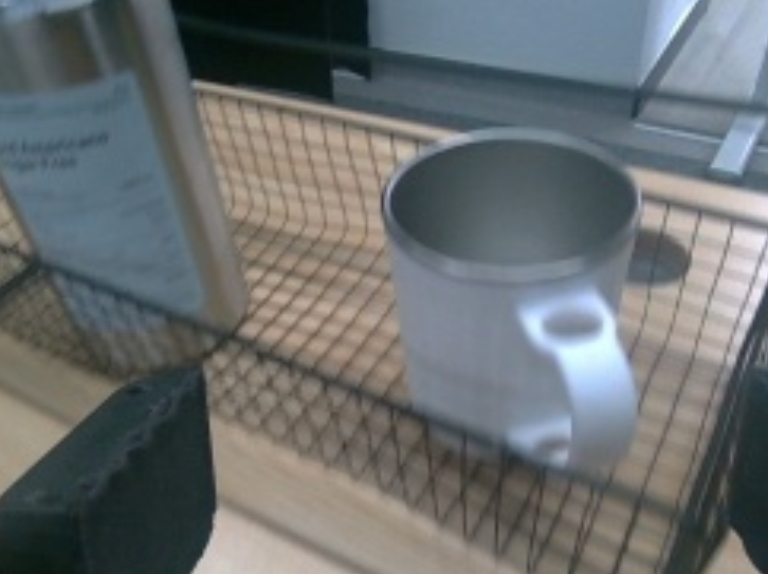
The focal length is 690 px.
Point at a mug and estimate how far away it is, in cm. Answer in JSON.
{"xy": [509, 283], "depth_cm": 20.5}
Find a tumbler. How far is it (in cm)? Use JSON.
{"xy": [96, 160], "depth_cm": 25.3}
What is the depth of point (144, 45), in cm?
24.5
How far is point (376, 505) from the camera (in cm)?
27.3
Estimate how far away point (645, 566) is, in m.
0.247
